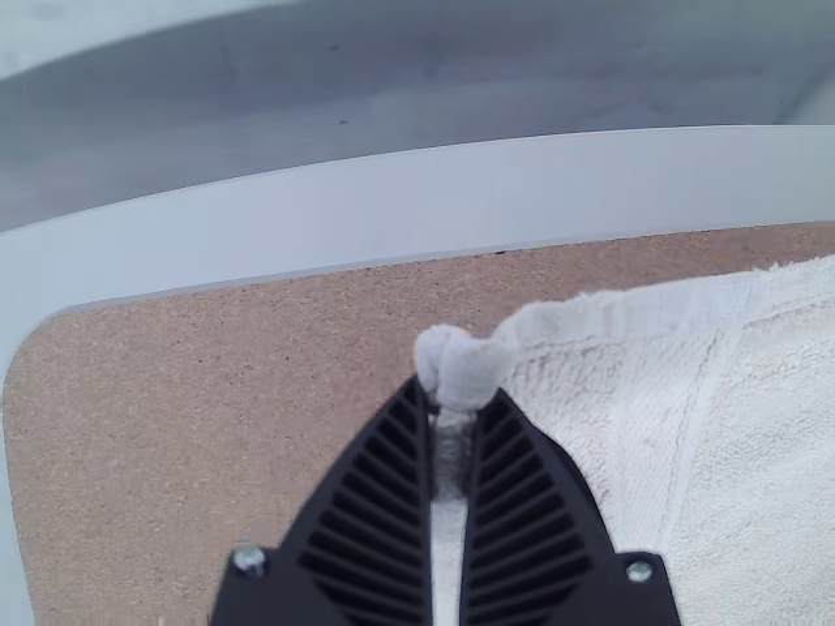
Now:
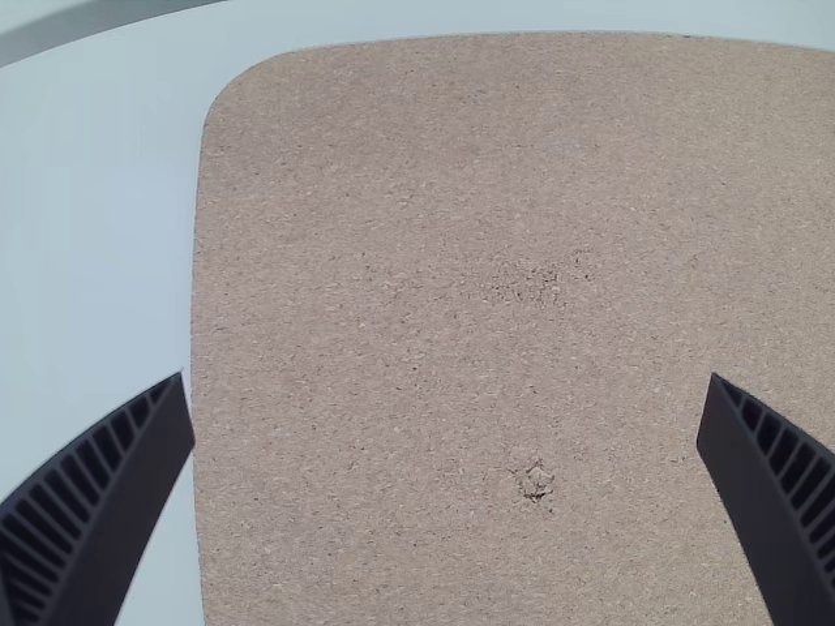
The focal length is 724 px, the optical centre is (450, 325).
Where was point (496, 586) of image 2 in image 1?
out of view
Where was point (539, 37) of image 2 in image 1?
[315, 281]
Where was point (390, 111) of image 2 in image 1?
[160, 396]
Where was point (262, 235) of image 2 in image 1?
[67, 529]
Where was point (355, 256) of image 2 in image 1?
[144, 558]
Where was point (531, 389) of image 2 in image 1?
out of view
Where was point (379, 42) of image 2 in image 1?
[146, 300]
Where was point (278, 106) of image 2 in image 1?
[60, 384]
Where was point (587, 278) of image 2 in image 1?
hidden
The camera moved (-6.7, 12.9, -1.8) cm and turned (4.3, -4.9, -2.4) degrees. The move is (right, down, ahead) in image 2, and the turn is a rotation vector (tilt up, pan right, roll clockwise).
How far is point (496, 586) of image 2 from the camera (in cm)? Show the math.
In image 1: out of view, so can't triangulate
Estimated depth: about 22.8 cm
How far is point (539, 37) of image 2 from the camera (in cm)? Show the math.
In image 1: (315, 281)
Lens distortion: too large to triangulate
Estimated depth: about 29.2 cm
